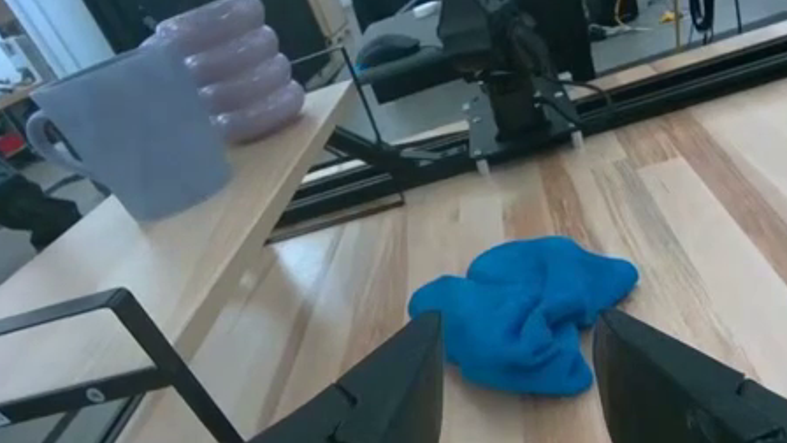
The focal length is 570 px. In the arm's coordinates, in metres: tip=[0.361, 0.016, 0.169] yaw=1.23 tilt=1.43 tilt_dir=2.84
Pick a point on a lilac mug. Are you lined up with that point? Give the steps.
Lilac mug: at (236, 62)
Going straight down, the gripper lands: below the picture
Error right in the picture ≈ -0.189 m
Error up in the picture ≈ 0.364 m
Picture right, in the arm's axes = (cos(yaw), sin(yaw)) = (cos(1.23), sin(1.23)) = (0.334, 0.942)
Picture up, in the arm's axes = (-sin(yaw), cos(yaw)) = (-0.942, 0.334)
Move = error right * picture right + error up * picture up = -0.189 * (0.334, 0.942) + 0.364 * (-0.942, 0.334) = (-0.406, -0.056) m
New position = tip + move = (0.361, 0.016) + (-0.406, -0.056) = (-0.045, -0.040) m
Length of the move = sqrt((-0.406)^2 + (-0.056)^2) = 0.410 m
Lined up (within 0.02 m)? 0.410 >= 0.02, so no
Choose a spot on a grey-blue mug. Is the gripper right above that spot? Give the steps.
Grey-blue mug: at (136, 134)
Going straight down, the gripper lands: below the picture
Error right in the picture ≈ -0.217 m
Error up in the picture ≈ 0.246 m
Picture right, in the arm's axes = (cos(yaw), sin(yaw)) = (cos(1.23), sin(1.23)) = (0.334, 0.942)
Picture up, in the arm's axes = (-sin(yaw), cos(yaw)) = (-0.942, 0.334)
Move = error right * picture right + error up * picture up = -0.217 * (0.334, 0.942) + 0.246 * (-0.942, 0.334) = (-0.304, -0.122) m
New position = tip + move = (0.361, 0.016) + (-0.304, -0.122) = (0.057, -0.106) m
Length of the move = sqrt((-0.304)^2 + (-0.122)^2) = 0.328 m
Lined up (within 0.02 m)? 0.328 >= 0.02, so no
